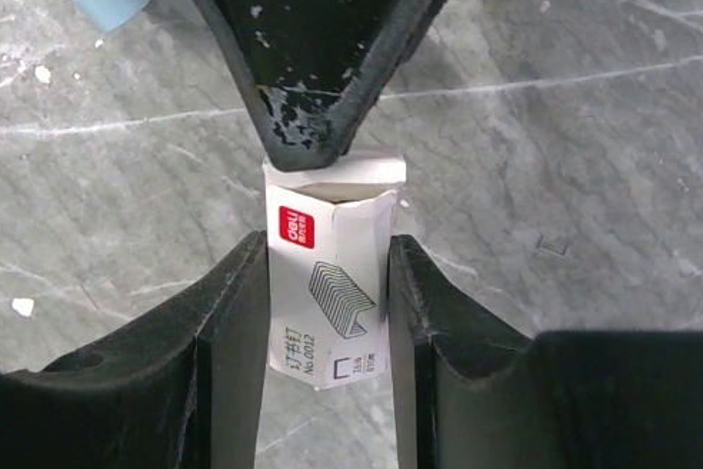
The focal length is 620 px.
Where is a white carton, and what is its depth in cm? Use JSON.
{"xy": [330, 203], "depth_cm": 12.3}
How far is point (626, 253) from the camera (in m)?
0.288
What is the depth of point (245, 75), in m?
0.105
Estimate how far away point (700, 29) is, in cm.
27.9
